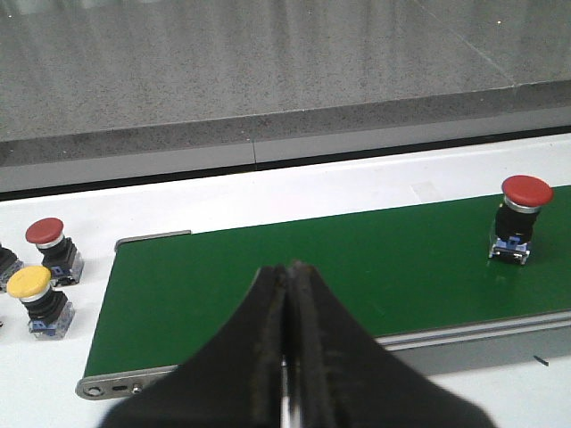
How much distance separates the camera from pixel (285,242), in millimetres? A rough figure will do.
444 mm.

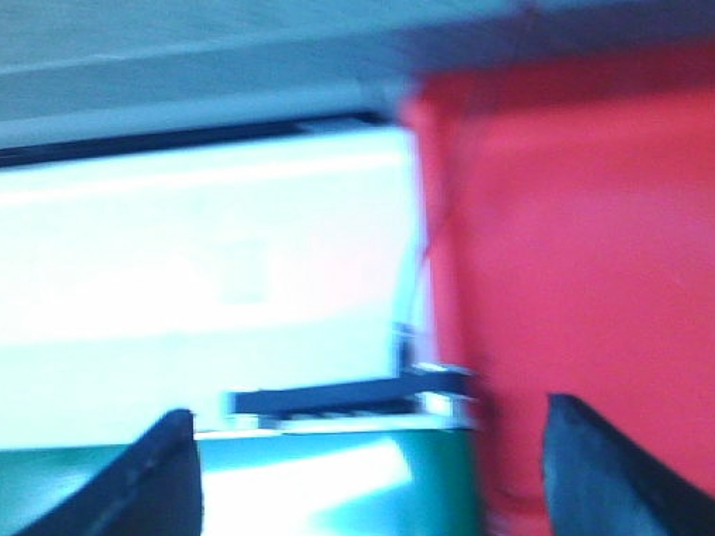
How much distance separates the camera from pixel (601,313), in millimetres? A rough figure will do.
366 mm.

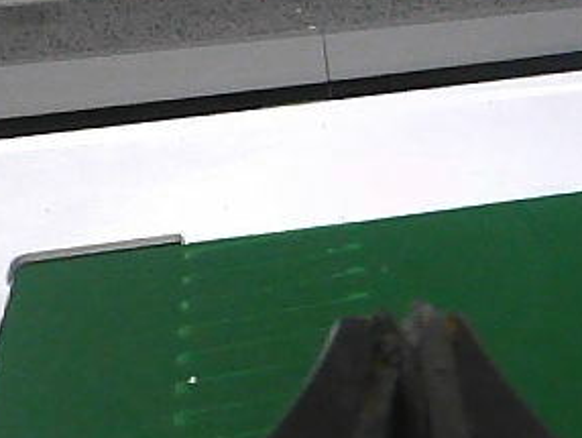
How much distance separates the camera from pixel (487,80), in millimetres? A rough figure will do.
659 mm.

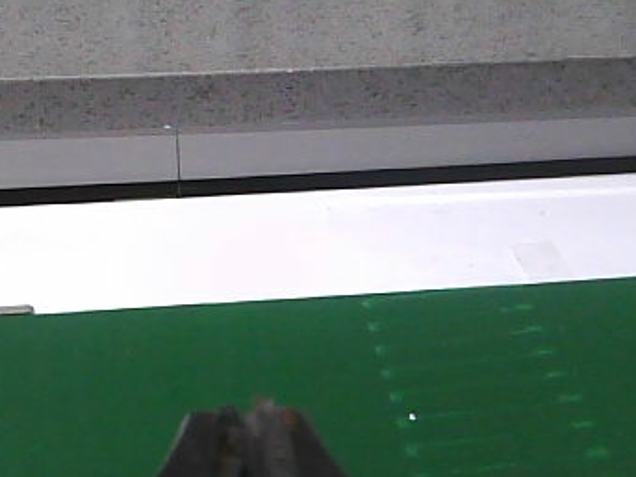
How much distance separates the camera from pixel (78,255), in millimetres? A rough figure will do.
575 mm.

